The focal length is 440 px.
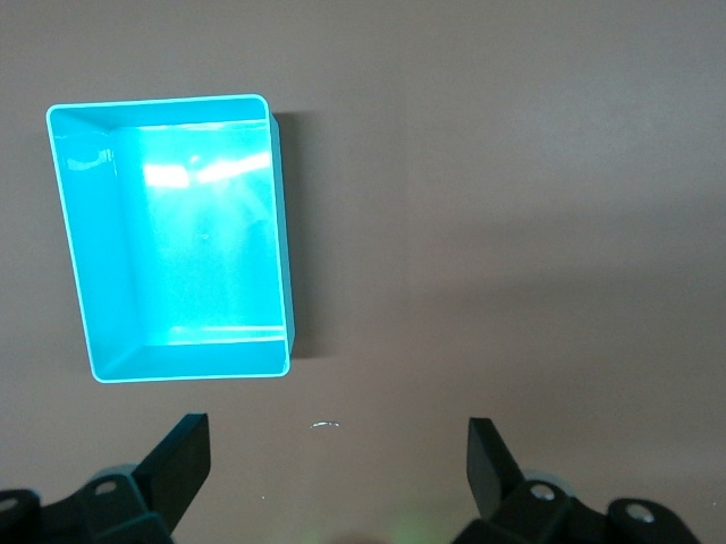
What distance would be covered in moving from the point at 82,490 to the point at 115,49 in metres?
0.609

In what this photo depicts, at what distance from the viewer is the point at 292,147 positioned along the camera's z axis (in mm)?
571

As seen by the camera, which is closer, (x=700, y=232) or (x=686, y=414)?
(x=700, y=232)

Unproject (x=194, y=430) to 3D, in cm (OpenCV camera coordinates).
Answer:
(-5.4, 4.8, 13.7)

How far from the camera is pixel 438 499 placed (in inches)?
26.73

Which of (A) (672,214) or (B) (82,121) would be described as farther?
(A) (672,214)

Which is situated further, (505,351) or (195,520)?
(195,520)

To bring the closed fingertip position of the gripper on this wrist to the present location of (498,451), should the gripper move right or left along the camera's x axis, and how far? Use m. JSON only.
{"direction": "right", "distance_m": 0.048}

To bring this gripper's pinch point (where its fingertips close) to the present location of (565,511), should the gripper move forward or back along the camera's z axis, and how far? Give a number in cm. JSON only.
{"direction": "back", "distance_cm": 6.5}

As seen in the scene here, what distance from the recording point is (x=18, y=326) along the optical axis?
619 millimetres

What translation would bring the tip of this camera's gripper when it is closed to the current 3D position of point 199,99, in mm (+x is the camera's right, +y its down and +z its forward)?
(-167, -251, 298)

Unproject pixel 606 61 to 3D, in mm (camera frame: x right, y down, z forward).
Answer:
(303, -272, 550)

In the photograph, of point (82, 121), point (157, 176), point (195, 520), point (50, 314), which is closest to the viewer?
point (82, 121)

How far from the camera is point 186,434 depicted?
0.132 m

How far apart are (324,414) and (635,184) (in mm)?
537

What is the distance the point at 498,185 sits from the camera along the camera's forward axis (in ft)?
1.909

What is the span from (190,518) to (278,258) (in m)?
0.467

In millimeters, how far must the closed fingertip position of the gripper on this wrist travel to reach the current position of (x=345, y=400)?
495

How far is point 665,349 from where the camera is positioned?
0.629m

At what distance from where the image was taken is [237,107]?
1.635ft

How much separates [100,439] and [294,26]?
2.124ft

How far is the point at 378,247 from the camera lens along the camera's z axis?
23.56 inches

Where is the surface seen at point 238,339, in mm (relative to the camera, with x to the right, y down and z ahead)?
(-182, 89, 624)

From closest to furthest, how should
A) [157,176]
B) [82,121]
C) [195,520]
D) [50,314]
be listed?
[82,121]
[157,176]
[50,314]
[195,520]

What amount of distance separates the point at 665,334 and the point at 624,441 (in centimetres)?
17.4

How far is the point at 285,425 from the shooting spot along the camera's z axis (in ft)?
2.143

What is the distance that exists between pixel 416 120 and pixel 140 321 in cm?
47.0
